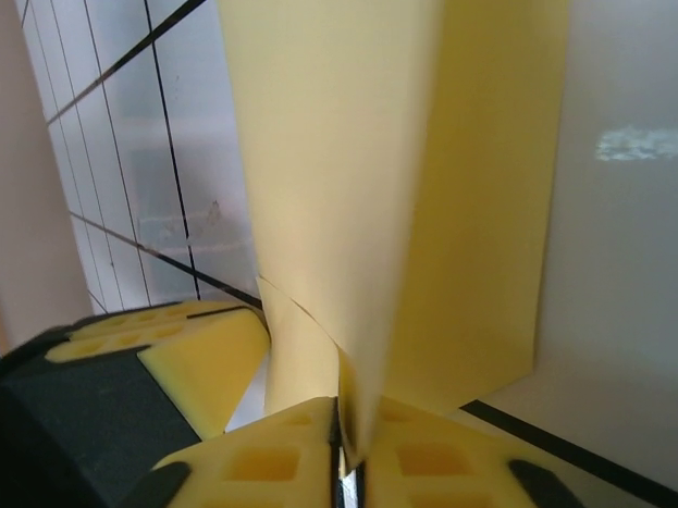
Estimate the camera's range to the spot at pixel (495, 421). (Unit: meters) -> 0.081 meters
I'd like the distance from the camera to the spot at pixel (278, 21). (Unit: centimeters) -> 10.4 centimeters
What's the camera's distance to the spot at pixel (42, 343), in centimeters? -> 14.1 centimeters
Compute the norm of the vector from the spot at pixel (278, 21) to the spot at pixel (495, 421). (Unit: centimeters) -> 10.1 centimeters
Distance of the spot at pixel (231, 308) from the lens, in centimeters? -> 14.6 centimeters
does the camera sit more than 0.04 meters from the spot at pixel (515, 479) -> yes
